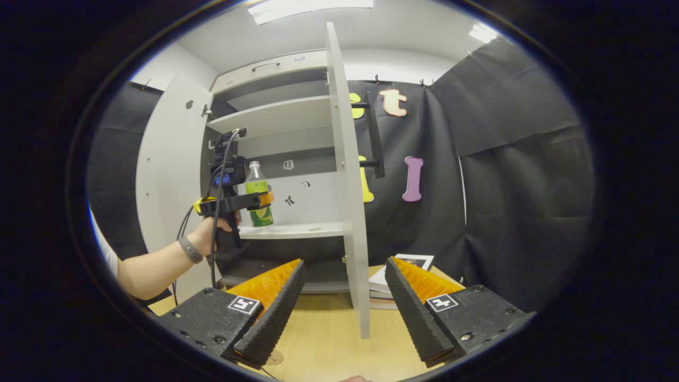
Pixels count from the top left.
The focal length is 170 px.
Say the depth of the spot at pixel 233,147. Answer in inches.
25.8 in
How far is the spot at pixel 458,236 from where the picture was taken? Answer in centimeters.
87.9 cm
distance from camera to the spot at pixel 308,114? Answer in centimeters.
55.5 cm
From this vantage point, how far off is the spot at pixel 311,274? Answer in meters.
0.545 m
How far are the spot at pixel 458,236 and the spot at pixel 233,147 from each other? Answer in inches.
54.8 in
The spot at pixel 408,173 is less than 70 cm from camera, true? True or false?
false
